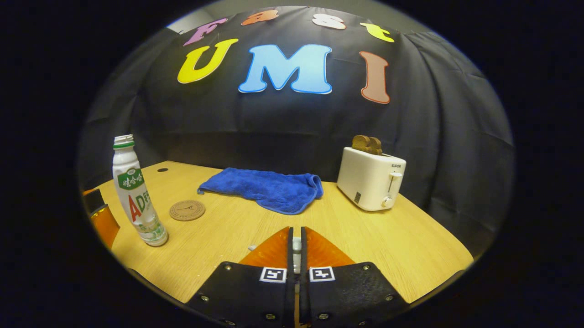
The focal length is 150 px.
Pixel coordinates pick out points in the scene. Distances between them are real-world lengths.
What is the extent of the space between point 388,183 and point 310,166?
0.33m

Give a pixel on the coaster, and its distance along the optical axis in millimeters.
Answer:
(186, 210), 264 millimeters

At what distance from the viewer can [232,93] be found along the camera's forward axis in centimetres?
47.8

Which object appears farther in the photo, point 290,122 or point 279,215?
point 290,122

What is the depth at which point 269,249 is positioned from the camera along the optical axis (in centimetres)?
9.8

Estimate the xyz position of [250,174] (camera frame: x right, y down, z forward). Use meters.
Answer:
(-0.151, 0.025, 0.508)

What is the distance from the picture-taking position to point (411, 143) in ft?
1.61

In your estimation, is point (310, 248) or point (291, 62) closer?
point (310, 248)

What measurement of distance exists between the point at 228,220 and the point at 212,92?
56.8cm

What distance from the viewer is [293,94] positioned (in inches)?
19.19

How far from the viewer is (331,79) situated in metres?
0.47

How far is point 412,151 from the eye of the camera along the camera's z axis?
19.15 inches

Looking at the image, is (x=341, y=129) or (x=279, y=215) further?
(x=341, y=129)

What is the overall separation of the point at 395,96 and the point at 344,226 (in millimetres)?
706

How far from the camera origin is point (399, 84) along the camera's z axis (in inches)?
18.49

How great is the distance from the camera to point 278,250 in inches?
3.83

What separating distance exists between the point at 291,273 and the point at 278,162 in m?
0.52

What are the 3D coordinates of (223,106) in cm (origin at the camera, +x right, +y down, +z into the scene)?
(-27.9, -28.3, 49.5)
